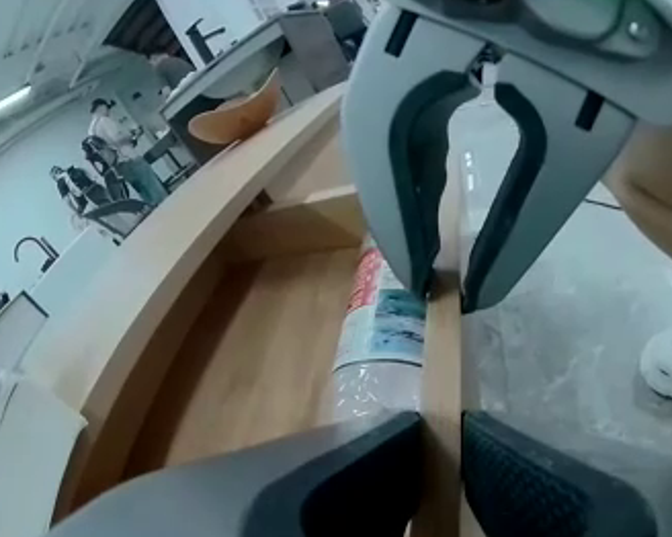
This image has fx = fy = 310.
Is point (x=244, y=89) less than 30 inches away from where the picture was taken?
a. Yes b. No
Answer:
b
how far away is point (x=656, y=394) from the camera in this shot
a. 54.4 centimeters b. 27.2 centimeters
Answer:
b
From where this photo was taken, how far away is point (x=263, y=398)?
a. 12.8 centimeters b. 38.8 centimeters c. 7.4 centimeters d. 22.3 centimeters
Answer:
d
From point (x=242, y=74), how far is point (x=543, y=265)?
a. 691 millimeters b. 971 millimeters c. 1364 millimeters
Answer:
c
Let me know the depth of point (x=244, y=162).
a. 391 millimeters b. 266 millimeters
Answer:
a
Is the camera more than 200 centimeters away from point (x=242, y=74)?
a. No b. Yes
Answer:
a
